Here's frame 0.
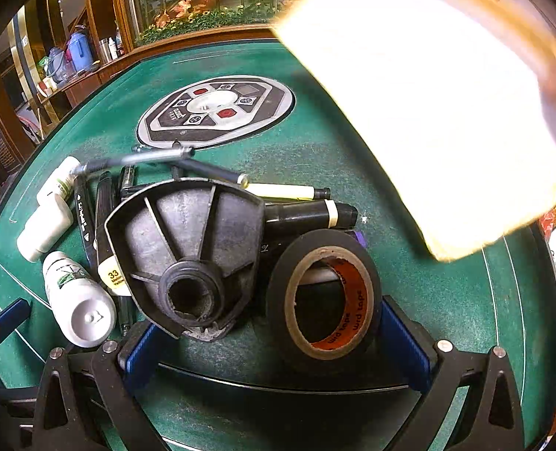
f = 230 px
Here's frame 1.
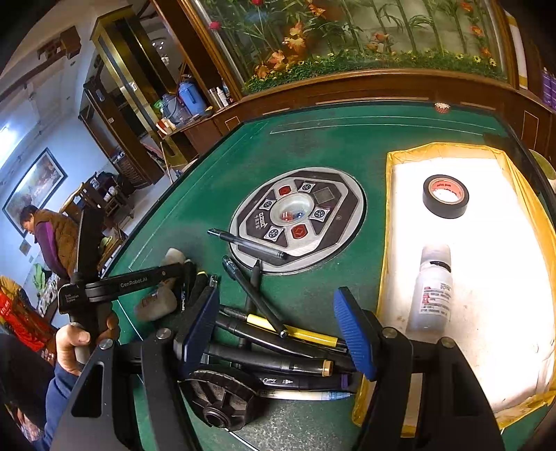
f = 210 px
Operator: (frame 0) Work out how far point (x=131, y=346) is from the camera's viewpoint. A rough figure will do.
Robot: 66 millimetres
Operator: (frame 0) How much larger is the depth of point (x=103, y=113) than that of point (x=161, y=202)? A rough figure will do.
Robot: 189 millimetres
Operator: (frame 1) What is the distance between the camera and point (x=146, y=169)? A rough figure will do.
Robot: 3130 millimetres
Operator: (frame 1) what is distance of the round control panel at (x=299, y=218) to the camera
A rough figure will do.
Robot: 270 millimetres
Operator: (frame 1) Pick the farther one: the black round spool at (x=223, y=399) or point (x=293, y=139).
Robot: point (x=293, y=139)
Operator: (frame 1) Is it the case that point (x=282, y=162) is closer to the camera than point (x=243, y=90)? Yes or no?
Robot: yes
